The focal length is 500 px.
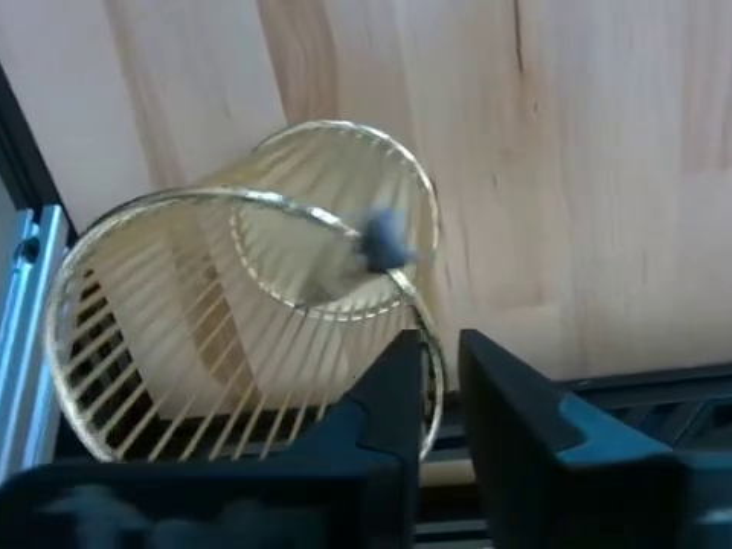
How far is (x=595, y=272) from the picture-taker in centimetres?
18.5

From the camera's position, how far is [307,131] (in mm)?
179

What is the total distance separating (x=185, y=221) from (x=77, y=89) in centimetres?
5.9

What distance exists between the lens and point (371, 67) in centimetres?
16.7

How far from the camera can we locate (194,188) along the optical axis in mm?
191

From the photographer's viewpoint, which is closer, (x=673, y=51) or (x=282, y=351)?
(x=673, y=51)

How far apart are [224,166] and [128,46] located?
1.97 inches

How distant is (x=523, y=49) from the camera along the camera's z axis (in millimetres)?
158

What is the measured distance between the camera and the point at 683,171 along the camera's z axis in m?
0.166

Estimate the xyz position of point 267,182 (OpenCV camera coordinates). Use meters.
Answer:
(-0.036, -0.034, 0.188)

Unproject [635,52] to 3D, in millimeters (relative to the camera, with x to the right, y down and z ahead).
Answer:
(87, -72, 153)

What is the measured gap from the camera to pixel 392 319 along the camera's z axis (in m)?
0.204

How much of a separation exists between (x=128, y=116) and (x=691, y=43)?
19.4 cm

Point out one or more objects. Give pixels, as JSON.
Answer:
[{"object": "gold wire cup", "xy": [246, 330]}]

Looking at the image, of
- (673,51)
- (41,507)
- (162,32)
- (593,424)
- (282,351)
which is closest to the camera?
(41,507)

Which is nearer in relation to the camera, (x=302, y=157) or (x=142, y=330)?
(x=302, y=157)

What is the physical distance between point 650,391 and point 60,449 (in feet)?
0.747

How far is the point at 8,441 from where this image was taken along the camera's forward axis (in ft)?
0.571
